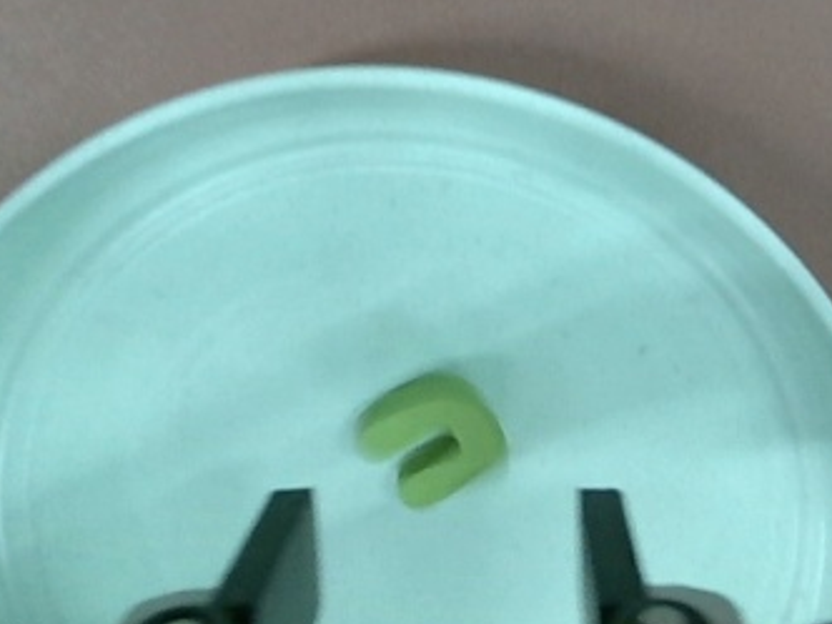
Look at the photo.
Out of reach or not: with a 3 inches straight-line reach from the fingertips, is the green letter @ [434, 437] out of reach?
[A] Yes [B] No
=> [B]
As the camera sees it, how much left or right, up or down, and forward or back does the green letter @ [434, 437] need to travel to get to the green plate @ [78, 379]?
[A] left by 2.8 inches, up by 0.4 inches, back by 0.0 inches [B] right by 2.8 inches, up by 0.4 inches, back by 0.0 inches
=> [A]
